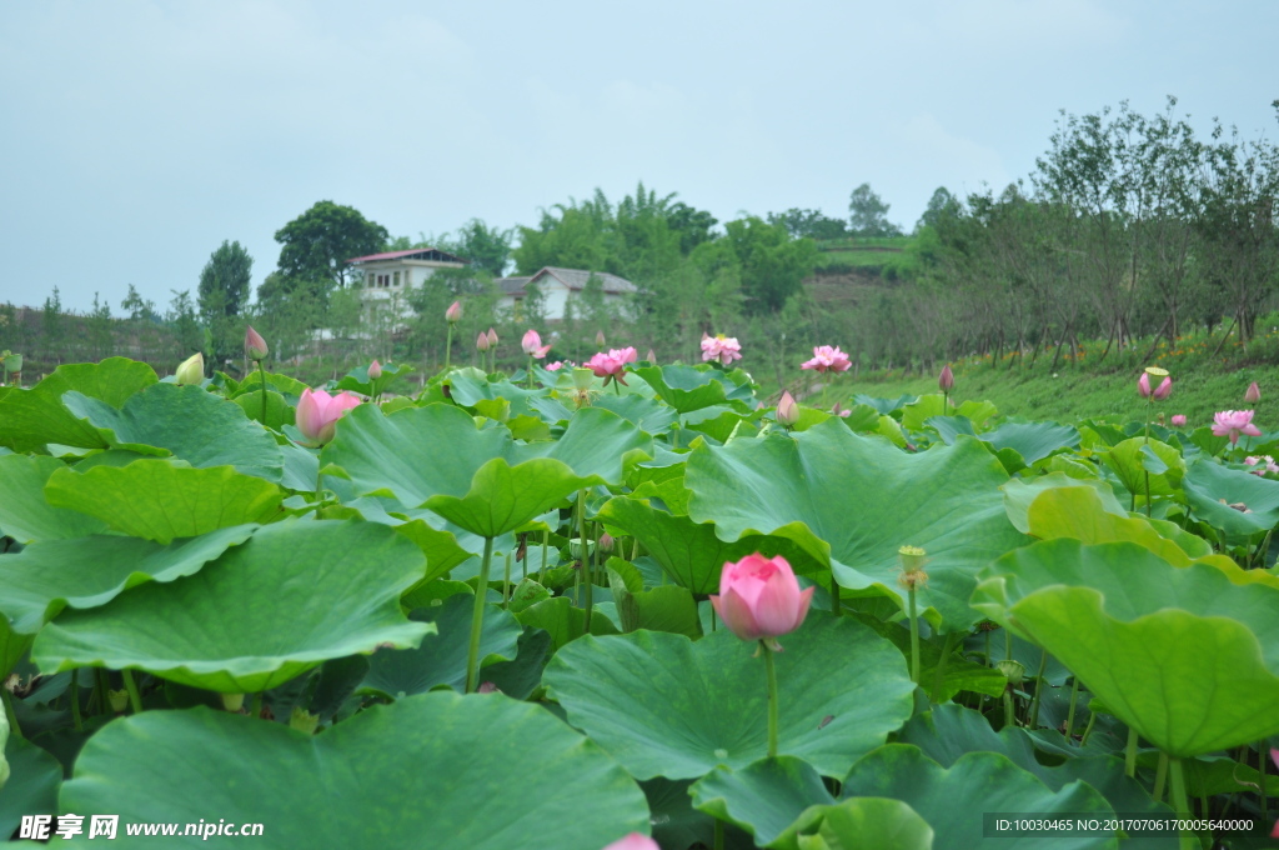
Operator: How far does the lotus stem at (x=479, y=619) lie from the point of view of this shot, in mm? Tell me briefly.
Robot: Measured from the camera, the lotus stem at (x=479, y=619) is 1226 mm away.
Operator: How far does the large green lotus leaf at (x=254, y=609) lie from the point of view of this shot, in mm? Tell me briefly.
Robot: Measured from the camera, the large green lotus leaf at (x=254, y=609) is 1212 mm away.
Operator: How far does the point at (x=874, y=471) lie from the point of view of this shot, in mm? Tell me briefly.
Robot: Measured from the camera, the point at (x=874, y=471) is 1296 mm away.
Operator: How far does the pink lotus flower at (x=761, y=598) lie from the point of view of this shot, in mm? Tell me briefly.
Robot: Measured from the camera, the pink lotus flower at (x=761, y=598) is 1204 mm away.
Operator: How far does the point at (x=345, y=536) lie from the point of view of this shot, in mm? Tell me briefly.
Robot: Measured from the camera, the point at (x=345, y=536) is 1222 mm away.
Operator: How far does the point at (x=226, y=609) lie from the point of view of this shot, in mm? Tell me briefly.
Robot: Measured from the camera, the point at (x=226, y=609) is 1211 mm away.
